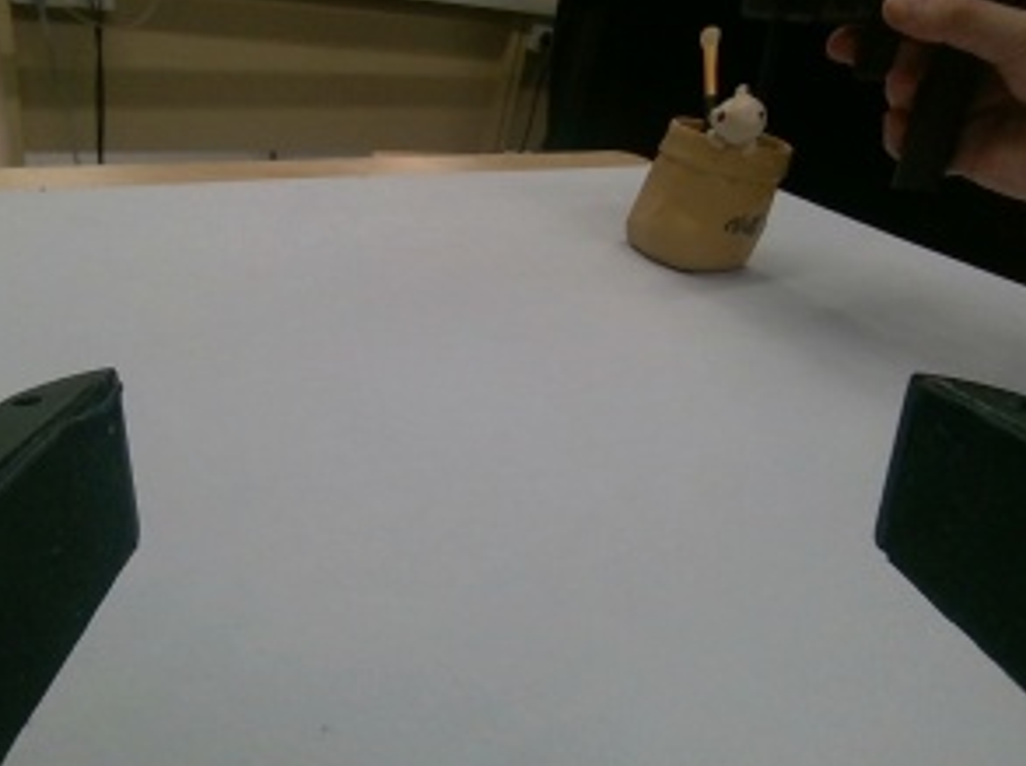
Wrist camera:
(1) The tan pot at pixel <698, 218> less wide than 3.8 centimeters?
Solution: No.
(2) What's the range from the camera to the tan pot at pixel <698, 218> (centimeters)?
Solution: 44.1
